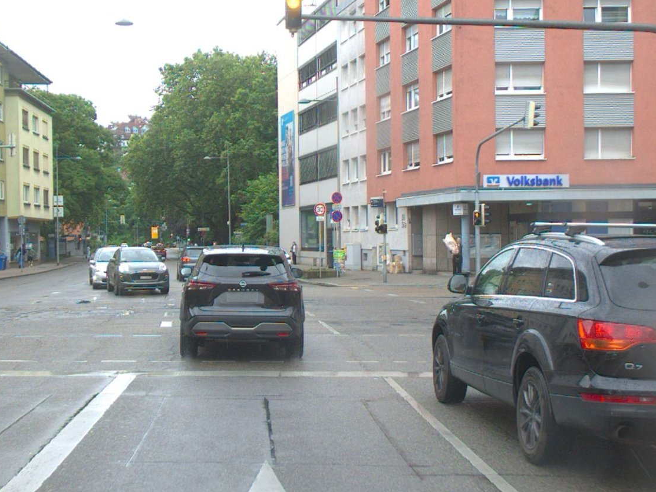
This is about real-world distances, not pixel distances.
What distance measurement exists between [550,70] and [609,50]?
2652 millimetres

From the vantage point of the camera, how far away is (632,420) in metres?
6.24

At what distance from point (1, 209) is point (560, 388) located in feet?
225

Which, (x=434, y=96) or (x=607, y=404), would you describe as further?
(x=434, y=96)

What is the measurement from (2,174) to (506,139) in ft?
140

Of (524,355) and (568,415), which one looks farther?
(524,355)

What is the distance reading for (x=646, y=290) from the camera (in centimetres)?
664

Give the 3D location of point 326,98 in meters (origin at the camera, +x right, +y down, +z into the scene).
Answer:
(-0.13, -9.26, 62.73)

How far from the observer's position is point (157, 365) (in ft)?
42.3

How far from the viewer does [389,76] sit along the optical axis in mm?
49755

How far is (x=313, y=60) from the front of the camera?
65563 mm

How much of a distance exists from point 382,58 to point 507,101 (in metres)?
11.5

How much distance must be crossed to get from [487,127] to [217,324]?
3111 centimetres

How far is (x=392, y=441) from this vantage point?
26.3 feet

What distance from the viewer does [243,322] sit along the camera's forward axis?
12.9m

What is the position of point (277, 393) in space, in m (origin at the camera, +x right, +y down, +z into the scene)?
(-0.55, 1.57, 10.52)

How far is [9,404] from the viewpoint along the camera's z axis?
31.1 ft

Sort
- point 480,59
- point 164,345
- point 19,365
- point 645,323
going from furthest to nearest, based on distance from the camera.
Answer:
point 480,59 → point 164,345 → point 19,365 → point 645,323

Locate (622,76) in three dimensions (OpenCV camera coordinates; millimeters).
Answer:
(12934, -7105, 42916)

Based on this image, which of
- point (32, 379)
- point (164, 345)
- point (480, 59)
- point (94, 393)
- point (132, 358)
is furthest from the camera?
point (480, 59)

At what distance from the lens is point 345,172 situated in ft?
194

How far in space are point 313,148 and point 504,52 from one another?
25.3 metres

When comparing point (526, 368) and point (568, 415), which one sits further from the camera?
point (526, 368)
